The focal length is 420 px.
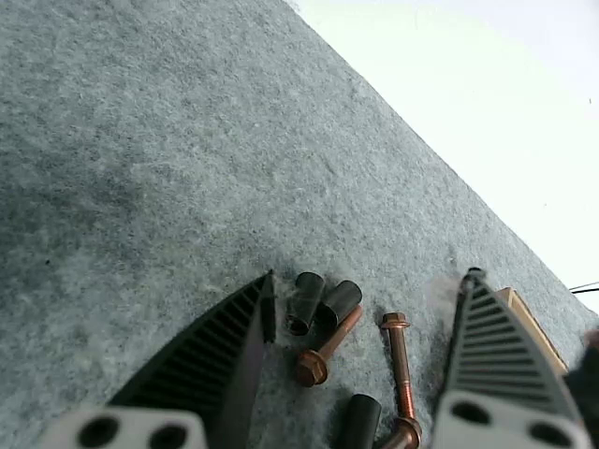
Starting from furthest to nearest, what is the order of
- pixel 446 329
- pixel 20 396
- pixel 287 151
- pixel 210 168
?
pixel 446 329 → pixel 287 151 → pixel 210 168 → pixel 20 396

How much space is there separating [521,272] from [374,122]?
0.284 meters

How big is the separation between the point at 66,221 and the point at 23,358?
0.056 m

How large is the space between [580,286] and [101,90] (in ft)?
2.296

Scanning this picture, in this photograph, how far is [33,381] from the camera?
0.472 feet

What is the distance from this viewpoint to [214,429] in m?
0.075

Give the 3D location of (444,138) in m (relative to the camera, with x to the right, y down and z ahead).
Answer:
(0.165, -0.099, 0.487)

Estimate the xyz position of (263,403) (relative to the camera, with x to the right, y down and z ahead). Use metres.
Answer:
(-0.017, 0.085, 0.202)

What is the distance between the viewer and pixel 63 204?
0.176 metres

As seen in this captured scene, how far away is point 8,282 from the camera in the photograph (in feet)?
0.495

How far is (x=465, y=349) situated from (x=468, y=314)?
0.52 inches

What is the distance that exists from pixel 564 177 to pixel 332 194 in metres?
0.345

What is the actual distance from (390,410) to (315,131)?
0.208 meters

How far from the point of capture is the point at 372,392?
0.257m

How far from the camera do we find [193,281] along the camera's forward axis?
0.203 m

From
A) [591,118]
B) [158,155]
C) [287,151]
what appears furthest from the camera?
[591,118]

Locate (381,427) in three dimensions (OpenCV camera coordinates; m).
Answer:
(0.048, 0.119, 0.249)

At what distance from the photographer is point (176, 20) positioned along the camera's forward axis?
0.911 feet

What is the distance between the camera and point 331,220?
0.992 ft

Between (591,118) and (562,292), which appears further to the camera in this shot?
(562,292)

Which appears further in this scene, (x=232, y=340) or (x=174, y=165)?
(x=174, y=165)

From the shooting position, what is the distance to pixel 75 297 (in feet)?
0.539

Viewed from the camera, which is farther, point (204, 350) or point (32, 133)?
point (32, 133)
